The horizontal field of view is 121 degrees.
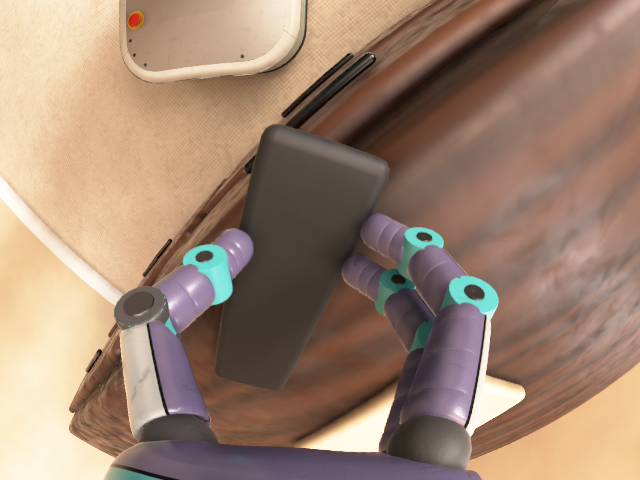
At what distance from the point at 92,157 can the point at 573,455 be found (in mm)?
2022

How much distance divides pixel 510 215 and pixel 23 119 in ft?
5.149

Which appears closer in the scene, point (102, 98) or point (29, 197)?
point (102, 98)

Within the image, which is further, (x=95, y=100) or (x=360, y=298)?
(x=95, y=100)

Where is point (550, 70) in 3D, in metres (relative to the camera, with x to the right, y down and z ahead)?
(0.098, -0.072, 0.088)

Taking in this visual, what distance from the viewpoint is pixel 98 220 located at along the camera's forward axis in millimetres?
1031

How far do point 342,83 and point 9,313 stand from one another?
1408 millimetres

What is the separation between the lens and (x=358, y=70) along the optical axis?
19.4 cm

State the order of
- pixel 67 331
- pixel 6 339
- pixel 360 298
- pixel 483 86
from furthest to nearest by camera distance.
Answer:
pixel 67 331
pixel 6 339
pixel 360 298
pixel 483 86

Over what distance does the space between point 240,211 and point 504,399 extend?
0.257 meters

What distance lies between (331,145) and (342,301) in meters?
0.084

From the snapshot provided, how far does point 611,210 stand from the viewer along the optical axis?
0.393 feet

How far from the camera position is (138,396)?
0.051 meters

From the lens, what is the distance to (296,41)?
1.813 feet

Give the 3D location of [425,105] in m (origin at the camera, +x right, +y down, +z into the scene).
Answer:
(0.048, -0.062, 0.124)

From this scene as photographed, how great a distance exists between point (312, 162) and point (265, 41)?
22.33 inches

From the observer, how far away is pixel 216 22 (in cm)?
48.6

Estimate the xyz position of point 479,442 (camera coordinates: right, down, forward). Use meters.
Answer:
(0.221, 0.280, 0.312)

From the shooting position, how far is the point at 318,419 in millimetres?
240

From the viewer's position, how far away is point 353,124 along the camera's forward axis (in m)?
0.154

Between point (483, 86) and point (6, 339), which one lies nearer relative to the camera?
point (483, 86)

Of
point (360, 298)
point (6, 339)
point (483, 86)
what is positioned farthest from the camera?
point (6, 339)

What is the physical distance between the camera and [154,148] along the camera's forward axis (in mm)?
877
